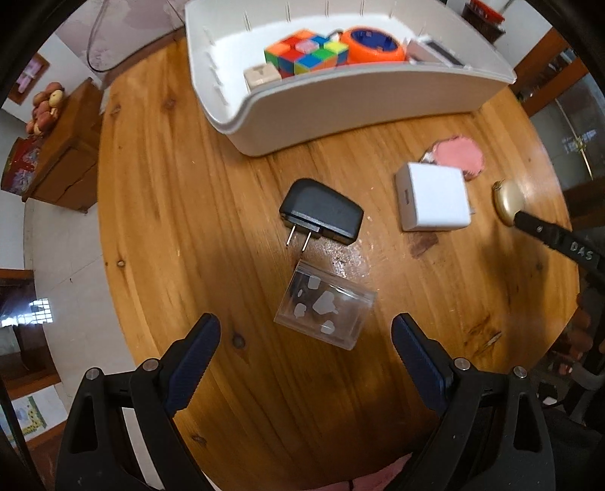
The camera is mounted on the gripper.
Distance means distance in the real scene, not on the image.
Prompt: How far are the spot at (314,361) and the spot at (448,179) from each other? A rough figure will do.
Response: Approximately 19cm.

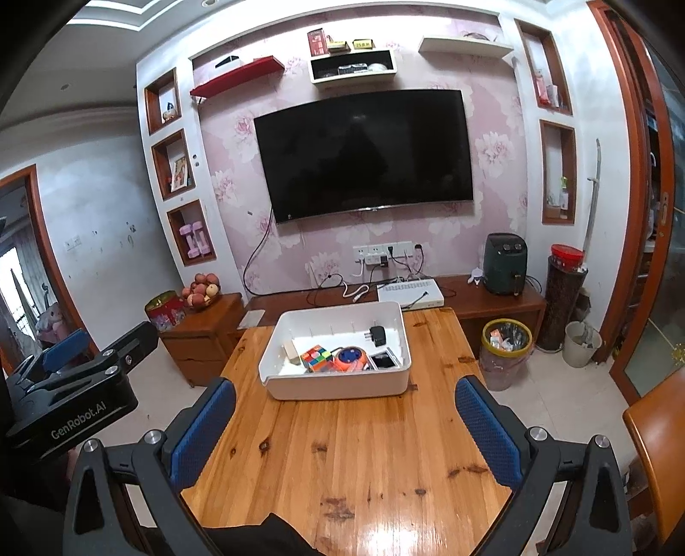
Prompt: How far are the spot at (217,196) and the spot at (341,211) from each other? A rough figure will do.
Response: Approximately 75cm.

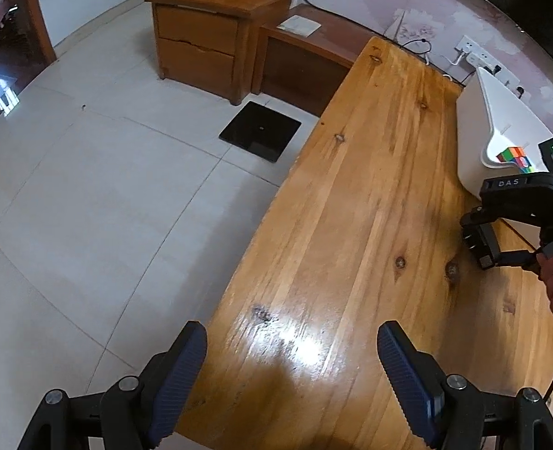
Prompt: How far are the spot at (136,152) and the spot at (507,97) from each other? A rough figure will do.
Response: Approximately 115cm.

